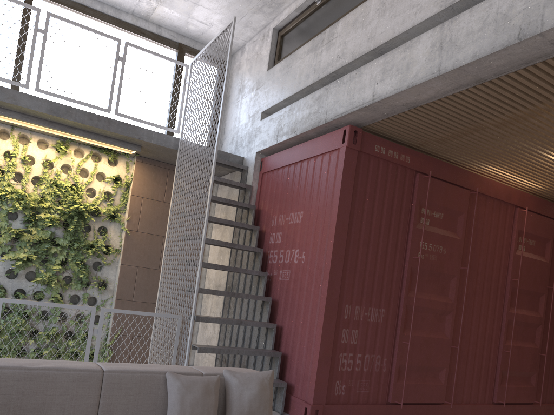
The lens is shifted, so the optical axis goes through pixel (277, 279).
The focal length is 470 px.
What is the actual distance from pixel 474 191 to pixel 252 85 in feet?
11.2

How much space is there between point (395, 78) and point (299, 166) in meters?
1.70

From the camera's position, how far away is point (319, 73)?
5314 mm

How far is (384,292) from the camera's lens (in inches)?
206

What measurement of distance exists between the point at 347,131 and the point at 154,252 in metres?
3.48

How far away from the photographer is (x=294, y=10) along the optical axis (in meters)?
6.06

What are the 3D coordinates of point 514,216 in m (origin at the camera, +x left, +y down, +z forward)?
(-3.19, -0.83, 6.37)

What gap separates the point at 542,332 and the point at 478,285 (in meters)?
1.52

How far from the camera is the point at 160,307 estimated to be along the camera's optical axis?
594 cm

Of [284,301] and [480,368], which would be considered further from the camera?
[480,368]

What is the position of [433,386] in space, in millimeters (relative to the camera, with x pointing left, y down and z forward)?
(-1851, 1279, 5626)

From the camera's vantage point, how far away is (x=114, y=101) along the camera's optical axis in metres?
6.83

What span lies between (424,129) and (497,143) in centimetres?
80

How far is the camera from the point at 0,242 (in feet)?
19.9

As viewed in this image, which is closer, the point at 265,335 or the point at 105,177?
the point at 265,335

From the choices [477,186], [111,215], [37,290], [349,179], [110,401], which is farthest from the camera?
[111,215]

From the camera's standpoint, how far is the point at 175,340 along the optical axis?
5.10m

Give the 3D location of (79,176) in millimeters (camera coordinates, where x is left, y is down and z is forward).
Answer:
(2747, -1422, 6609)

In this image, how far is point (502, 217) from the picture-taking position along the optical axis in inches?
246

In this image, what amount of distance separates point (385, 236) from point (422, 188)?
76cm

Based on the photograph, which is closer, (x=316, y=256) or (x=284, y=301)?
(x=316, y=256)

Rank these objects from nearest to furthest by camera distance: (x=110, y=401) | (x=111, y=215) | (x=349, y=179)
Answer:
(x=110, y=401) < (x=349, y=179) < (x=111, y=215)

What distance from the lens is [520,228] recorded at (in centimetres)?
637
